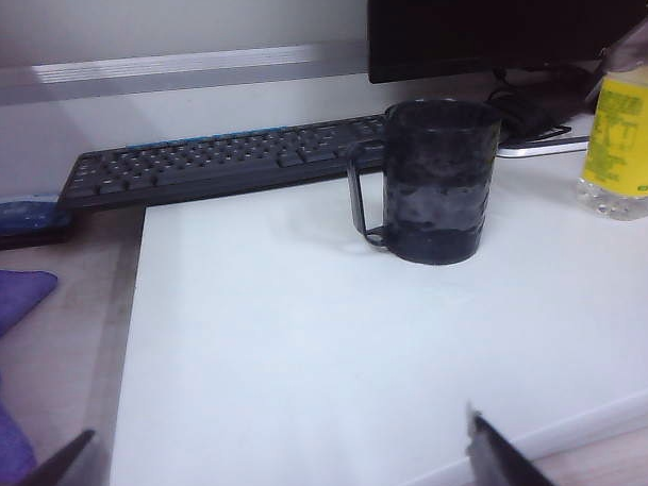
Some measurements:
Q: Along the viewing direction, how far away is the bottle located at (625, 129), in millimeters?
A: That's 361 mm.
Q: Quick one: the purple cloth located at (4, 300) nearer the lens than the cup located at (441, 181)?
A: No
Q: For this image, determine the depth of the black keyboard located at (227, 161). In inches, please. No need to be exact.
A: It's about 19 in away.
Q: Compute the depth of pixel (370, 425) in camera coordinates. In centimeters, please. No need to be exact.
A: I'd say 23 cm.
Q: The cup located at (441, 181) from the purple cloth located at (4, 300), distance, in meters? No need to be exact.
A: About 0.35 m apart.
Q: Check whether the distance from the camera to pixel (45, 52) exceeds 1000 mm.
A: No
